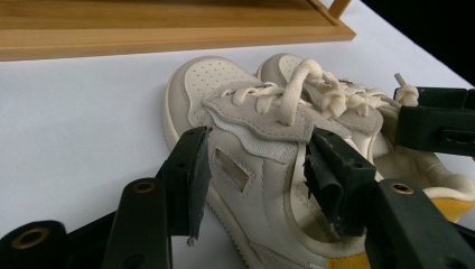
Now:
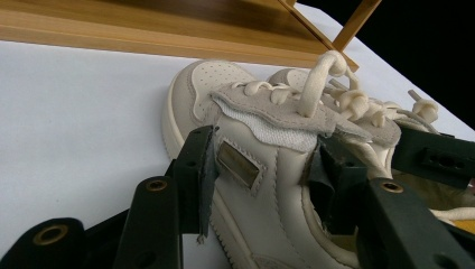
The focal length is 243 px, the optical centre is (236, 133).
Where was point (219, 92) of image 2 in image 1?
[210, 102]
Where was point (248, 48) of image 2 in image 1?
[240, 30]
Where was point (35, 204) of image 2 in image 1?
[67, 215]
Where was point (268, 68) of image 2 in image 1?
[262, 50]
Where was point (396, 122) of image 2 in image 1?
[379, 110]
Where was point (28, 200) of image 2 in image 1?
[61, 212]
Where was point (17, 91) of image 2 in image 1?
[30, 112]
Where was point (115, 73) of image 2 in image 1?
[114, 76]
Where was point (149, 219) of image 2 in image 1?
on the gripper
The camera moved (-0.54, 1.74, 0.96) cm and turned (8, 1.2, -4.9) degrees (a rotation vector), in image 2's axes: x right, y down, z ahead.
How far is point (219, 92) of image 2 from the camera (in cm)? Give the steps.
Same point in image 1: (210, 102)
Lens distortion: small
Without the rotation = (210, 102) rotated by (-8, -1.2, 4.9) degrees = (206, 134)
Disparity in y = 134 - 92 = 42 px
Pixels from centre = 134 - 133 = 1 px
Depth = (focal length * move down - pixels from centre * move ahead) / disparity = (243 * 1.74 - 1 * 0.96) / 42 = (422.82 - 0.96) / 42 = 421.86 / 42 = 10.0 cm
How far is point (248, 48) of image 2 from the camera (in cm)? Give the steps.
Same point in image 1: (240, 30)
Lens distortion: small
Without the rotation = (240, 30) rotated by (-8, -1.2, 4.9) degrees = (242, 68)
Disparity in y = 68 - 48 = 20 px
Pixels from centre = 68 - 133 = -65 px
Depth = (focal length * move down - pixels from centre * move ahead) / disparity = (243 * 1.74 - (-65) * 0.96) / 20 = (422.82 - (-62.4)) / 20 = 485.22 / 20 = 24.3 cm
